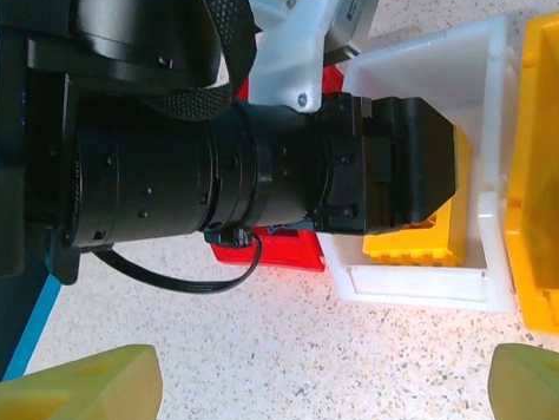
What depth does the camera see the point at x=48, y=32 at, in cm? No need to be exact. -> About 13 cm.
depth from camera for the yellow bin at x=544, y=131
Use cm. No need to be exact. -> Approximately 25 cm.
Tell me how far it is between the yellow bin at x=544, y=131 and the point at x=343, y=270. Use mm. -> Straight line: 154 mm.
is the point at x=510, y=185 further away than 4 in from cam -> yes
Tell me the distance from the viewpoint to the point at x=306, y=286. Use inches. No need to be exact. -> I'd say 16 in.
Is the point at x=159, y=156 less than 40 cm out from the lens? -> yes
